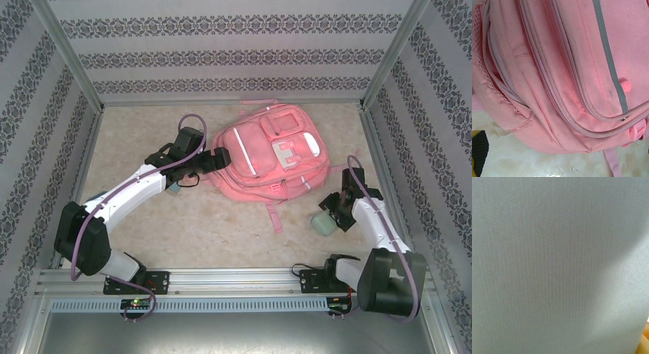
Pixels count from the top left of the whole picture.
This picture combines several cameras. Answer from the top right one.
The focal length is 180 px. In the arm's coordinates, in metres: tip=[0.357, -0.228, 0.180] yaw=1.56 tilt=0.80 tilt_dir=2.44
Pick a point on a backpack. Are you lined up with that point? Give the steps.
Backpack: pixel (574, 47)
Spot straight below the gripper: (509, 120)
Error right in the picture ≈ 0.048 m
Error up in the picture ≈ 0.075 m
Picture right, in the arm's axes = (cos(yaw), sin(yaw)) = (cos(1.56), sin(1.56)) = (0.011, 1.000)
Picture up, in the arm's axes = (-sin(yaw), cos(yaw)) = (-1.000, 0.011)
Move = error right · picture right + error up · picture up = 0.048 · (0.011, 1.000) + 0.075 · (-1.000, 0.011) = (-0.074, 0.049) m
Goal = tip + move = (0.357, -0.228) + (-0.074, 0.049) = (0.283, -0.179) m
Length of the move = √((-0.074)² + 0.049²) = 0.089 m
Lined up (within 0.02 m)? 0.089 ≥ 0.02, so no
